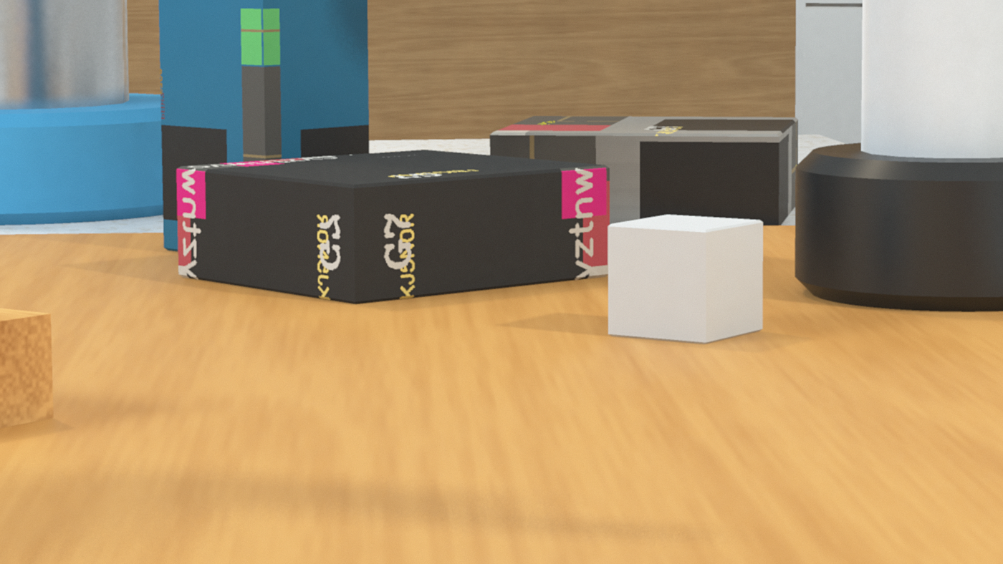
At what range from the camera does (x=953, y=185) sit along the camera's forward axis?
66.7 cm

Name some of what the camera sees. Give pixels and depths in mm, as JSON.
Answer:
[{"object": "cube", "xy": [685, 278], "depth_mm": 624}]

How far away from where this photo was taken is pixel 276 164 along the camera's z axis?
0.75 metres

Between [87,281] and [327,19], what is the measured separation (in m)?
0.10

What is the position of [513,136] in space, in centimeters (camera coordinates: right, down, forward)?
(0.4, -4.5, 88.7)

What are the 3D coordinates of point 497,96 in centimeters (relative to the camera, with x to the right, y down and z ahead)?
(-0.4, -20.8, 324.4)

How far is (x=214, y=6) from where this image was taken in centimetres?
78.8

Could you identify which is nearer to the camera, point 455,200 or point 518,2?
point 455,200

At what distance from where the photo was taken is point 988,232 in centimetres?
66.8

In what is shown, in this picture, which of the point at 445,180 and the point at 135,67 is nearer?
the point at 445,180

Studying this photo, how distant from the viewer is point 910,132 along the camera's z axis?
68.6cm

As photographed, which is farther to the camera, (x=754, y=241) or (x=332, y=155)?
(x=332, y=155)

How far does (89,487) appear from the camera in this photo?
0.47 meters

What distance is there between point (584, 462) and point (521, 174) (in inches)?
9.55

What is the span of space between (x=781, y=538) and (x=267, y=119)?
0.38m

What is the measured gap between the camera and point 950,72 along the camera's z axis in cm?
68.0

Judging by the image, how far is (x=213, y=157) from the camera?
79.4cm

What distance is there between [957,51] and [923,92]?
13mm
